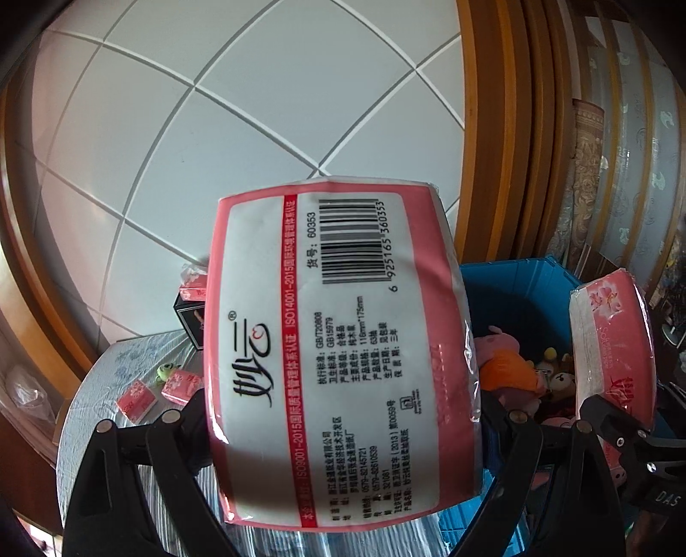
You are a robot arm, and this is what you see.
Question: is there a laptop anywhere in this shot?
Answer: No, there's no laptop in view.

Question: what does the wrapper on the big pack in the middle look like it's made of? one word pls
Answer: Plastic

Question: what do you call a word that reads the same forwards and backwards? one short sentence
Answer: It's called a palindrome.

Question: i need the depth for the pink tissue pack @ (x=335, y=343)
Report lengths in millimeters. Roughly is fine. Answer in a sentence.
Answer: The range from the camera to the pink tissue pack @ (x=335, y=343) is 72 millimeters.

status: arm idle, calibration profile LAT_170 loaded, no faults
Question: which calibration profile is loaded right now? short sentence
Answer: The loaded calibration profile is LAT_170.

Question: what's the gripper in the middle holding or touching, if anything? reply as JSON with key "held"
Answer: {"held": "pink and white tissue pack"}

